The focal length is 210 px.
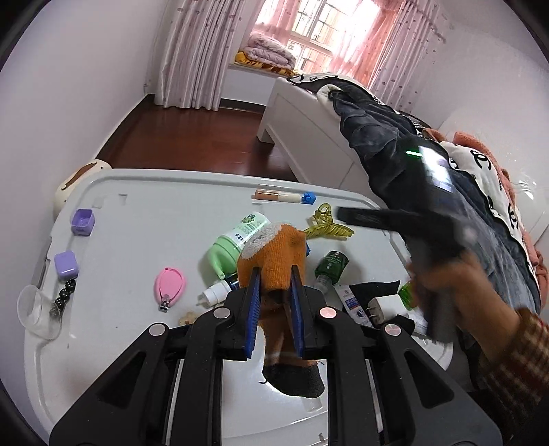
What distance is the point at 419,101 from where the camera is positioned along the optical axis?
81.14 inches

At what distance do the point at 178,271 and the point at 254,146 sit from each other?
1265 millimetres

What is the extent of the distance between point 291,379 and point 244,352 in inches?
1.92

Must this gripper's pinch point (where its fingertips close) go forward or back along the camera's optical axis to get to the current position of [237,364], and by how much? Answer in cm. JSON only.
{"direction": "forward", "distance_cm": 4.4}

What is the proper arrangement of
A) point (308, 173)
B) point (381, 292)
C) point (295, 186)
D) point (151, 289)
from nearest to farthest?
point (151, 289) → point (381, 292) → point (295, 186) → point (308, 173)

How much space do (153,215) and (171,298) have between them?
13.2 cm

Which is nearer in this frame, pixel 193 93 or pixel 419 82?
pixel 193 93

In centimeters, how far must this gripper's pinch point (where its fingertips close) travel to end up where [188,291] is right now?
13.5

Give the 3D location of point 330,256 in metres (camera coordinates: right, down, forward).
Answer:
(0.078, 0.048, 0.297)

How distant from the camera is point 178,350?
0.061 metres

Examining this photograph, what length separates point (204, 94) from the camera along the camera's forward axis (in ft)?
4.788

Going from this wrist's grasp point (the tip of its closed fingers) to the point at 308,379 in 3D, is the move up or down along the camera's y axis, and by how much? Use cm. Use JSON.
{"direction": "down", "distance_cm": 4.8}

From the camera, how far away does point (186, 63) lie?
117.7cm

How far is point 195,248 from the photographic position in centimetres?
25.5

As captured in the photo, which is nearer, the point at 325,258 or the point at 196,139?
the point at 325,258

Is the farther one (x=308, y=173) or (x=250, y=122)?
(x=250, y=122)

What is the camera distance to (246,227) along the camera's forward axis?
248 millimetres

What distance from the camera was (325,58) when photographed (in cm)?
208.1

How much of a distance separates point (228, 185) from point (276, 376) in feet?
1.045

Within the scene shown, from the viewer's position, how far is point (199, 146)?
116.5 cm

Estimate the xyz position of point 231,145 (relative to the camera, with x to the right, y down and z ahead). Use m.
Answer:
(-0.288, -0.502, 1.277)

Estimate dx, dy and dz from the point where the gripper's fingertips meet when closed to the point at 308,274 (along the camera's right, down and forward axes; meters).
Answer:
(0.046, 0.037, 0.156)

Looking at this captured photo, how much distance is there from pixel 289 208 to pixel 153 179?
24.1 cm

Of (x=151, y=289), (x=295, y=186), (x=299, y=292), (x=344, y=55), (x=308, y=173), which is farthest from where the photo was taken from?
(x=344, y=55)

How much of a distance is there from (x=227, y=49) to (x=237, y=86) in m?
0.409

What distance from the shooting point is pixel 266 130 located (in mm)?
1297

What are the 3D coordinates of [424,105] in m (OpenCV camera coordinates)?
(2.028, -1.612, 2.019)
